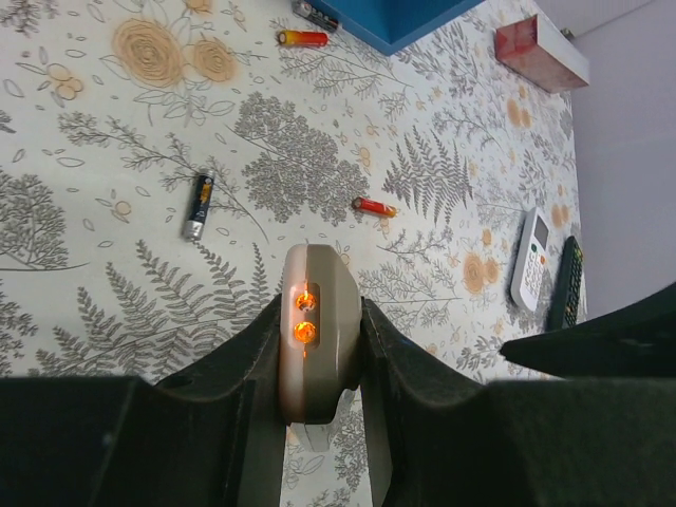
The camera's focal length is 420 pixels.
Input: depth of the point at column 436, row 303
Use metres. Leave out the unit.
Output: 0.401
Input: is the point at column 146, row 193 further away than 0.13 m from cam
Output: Yep.
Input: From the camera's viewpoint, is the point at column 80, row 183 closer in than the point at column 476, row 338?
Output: Yep.
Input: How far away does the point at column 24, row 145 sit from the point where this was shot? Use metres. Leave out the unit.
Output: 0.192
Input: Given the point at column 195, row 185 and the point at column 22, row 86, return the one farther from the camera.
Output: point at column 195, row 185
